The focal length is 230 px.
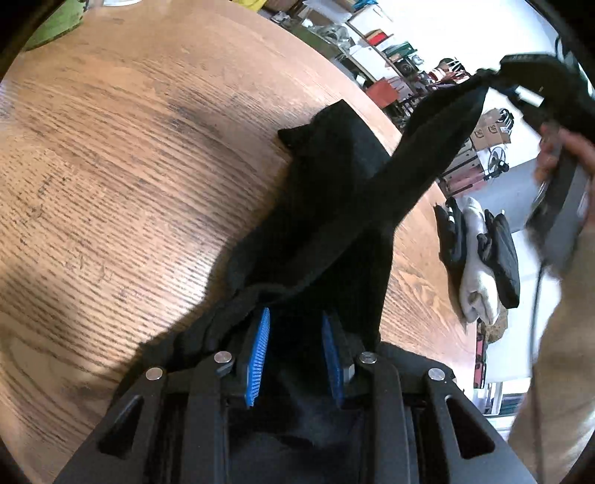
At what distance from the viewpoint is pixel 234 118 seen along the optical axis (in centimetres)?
19.6

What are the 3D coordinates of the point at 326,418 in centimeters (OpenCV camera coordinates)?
(2.7, 13.8, 15.8)

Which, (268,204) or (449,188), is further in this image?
(449,188)

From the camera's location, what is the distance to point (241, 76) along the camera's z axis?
0.721ft

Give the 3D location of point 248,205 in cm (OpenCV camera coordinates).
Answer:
(-3.7, -4.0, 18.4)

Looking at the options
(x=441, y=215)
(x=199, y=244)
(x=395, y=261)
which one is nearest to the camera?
(x=199, y=244)

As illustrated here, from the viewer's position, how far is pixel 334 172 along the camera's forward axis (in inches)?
8.52

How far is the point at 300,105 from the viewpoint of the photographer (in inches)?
10.69

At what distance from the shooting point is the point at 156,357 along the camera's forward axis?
3.98 inches

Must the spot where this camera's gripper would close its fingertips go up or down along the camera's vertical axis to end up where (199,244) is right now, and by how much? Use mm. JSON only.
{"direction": "up", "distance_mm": 41}

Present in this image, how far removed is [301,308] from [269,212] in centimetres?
8.5

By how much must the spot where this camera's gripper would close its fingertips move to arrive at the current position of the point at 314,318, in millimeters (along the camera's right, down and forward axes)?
(15, 13, 38)

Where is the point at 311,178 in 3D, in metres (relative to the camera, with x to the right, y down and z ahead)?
(0.015, -0.072, 0.212)

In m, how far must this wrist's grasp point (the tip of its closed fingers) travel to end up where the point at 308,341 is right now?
0.049

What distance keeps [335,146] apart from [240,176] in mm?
117

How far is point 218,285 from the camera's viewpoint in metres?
0.153

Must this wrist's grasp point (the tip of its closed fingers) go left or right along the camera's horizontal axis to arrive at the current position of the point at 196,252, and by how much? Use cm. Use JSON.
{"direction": "left", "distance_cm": 6.7}

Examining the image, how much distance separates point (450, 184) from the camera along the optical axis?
96.28 inches

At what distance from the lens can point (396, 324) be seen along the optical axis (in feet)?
0.929

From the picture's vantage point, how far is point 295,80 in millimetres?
289

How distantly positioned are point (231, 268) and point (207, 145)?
10.9cm

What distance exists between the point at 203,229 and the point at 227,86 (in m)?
0.176

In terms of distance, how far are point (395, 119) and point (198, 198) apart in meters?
2.266

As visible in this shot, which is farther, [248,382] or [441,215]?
[441,215]

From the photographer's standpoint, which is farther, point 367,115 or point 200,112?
point 367,115

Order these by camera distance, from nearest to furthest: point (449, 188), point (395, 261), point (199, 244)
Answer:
point (199, 244)
point (395, 261)
point (449, 188)

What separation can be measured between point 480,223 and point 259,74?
599mm
